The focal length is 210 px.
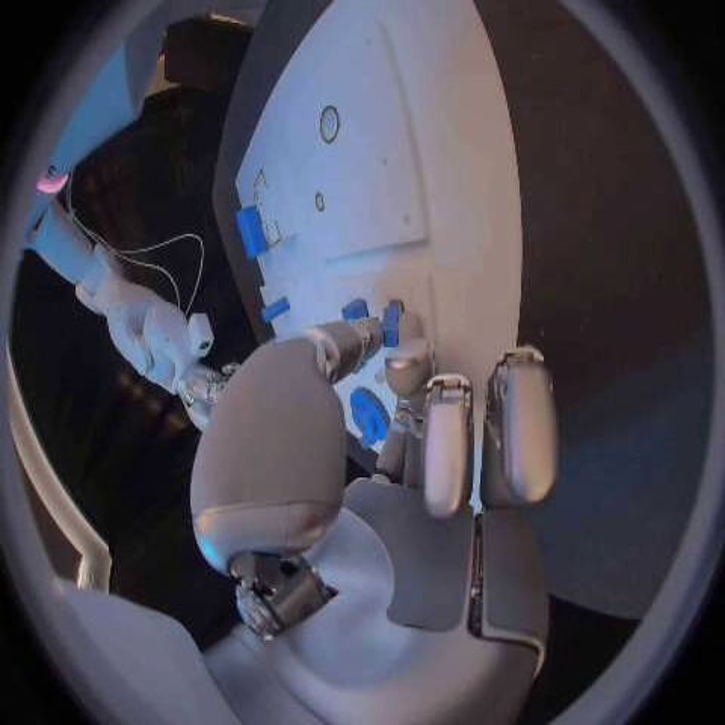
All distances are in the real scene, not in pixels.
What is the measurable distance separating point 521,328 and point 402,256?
8.0 centimetres

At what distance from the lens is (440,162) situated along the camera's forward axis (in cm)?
8.2

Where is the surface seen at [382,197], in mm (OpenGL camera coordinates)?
(11, 80, -107)

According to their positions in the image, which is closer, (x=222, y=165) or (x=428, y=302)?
(x=428, y=302)

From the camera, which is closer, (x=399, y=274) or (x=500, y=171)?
(x=500, y=171)

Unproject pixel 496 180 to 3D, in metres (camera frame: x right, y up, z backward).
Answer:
(0.061, 0.068, -0.069)

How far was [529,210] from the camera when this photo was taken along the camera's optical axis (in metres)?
0.065

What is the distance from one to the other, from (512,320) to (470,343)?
29mm

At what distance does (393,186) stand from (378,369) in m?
0.125

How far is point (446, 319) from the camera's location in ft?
0.399

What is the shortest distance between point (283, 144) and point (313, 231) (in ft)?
0.267

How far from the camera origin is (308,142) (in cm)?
12.2

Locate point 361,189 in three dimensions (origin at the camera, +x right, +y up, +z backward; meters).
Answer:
(-0.002, 0.090, -0.114)

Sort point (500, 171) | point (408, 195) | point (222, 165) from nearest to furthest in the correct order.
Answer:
point (500, 171), point (408, 195), point (222, 165)

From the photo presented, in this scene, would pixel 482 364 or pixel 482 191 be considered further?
pixel 482 364

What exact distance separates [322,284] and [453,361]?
0.453 ft

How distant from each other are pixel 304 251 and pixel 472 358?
0.578 feet

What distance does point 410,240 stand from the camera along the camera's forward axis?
109 mm

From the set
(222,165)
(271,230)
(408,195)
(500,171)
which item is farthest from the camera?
(222,165)

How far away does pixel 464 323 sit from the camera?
0.375 feet

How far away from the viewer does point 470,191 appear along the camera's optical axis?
3.14 inches

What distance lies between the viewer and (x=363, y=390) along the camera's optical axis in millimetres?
235

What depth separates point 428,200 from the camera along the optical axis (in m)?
0.096
